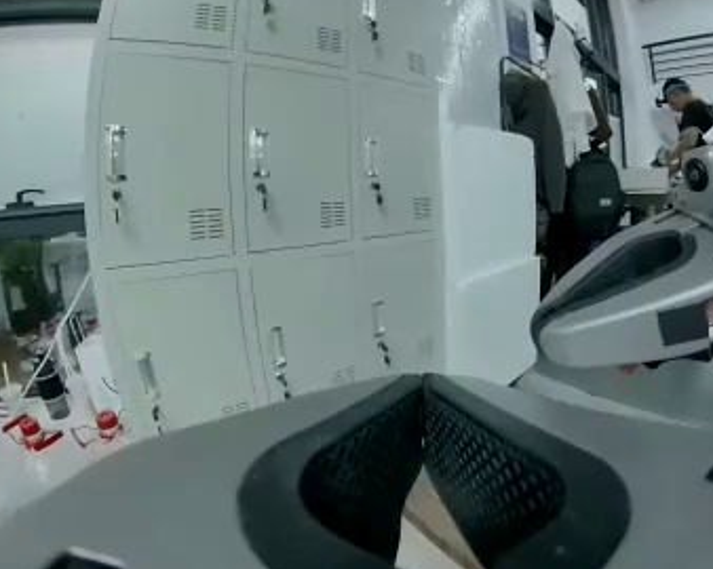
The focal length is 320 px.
Camera distance of the surface at x=475, y=209?
Roughly 980 millimeters.
The surface at x=659, y=32 is how far from the camera?
Roughly 2797 millimeters.
What distance is the surface at x=235, y=49 from the camera at?
Roughly 585 millimeters.
Say the depth of the surface at x=585, y=243.
Roughly 1337 millimeters.
Give me the range from the camera to the surface at x=313, y=203.
Roughly 762 millimeters.
